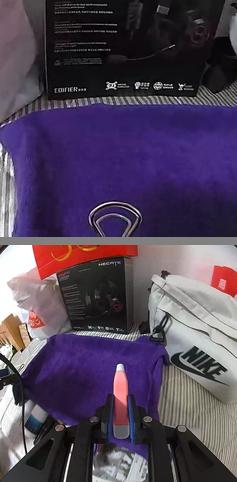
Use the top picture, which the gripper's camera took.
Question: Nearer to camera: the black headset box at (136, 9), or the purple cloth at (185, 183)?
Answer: The purple cloth

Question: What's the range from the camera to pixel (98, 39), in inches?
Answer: 12 inches

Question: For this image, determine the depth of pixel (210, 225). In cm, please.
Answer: 21 centimetres

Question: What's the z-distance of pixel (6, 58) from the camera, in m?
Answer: 0.25 metres

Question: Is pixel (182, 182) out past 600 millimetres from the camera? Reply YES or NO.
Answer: NO

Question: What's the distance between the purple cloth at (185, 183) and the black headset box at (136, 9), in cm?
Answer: 20 centimetres

